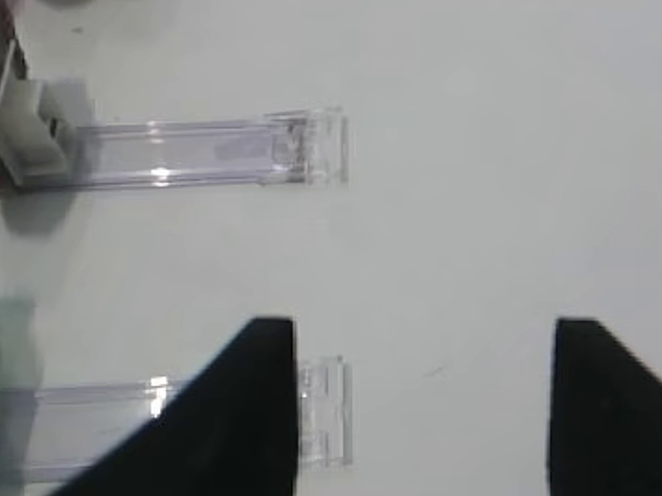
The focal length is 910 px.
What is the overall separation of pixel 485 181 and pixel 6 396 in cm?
19.6

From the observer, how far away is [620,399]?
93 millimetres

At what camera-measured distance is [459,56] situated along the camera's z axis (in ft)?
1.383

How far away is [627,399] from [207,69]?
353 mm

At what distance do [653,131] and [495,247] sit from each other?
9.9 cm

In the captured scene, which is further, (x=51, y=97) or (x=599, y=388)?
(x=51, y=97)

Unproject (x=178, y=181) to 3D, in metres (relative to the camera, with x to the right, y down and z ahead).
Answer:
(-0.063, -0.028, 0.383)

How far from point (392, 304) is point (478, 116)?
0.106 meters

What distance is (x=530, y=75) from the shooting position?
412 mm

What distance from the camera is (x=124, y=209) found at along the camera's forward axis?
1.232 ft

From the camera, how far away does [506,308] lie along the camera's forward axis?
342 millimetres

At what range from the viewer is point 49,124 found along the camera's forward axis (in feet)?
1.182

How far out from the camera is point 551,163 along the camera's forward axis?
382 millimetres

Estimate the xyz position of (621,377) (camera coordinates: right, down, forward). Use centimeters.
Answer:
(3.2, 1.4, 9.9)

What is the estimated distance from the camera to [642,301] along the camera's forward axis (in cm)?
34.1

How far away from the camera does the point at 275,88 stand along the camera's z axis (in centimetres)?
41.4

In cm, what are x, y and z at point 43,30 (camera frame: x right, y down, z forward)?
(-13.3, -10.2, 43.8)

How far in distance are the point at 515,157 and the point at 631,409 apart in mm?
302

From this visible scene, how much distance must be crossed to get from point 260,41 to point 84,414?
192 mm

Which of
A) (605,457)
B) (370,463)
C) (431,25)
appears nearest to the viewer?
(605,457)

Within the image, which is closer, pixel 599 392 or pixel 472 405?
pixel 599 392

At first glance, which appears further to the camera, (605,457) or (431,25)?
(431,25)

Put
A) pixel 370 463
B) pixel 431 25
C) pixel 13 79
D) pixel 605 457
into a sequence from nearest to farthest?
pixel 605 457
pixel 370 463
pixel 13 79
pixel 431 25
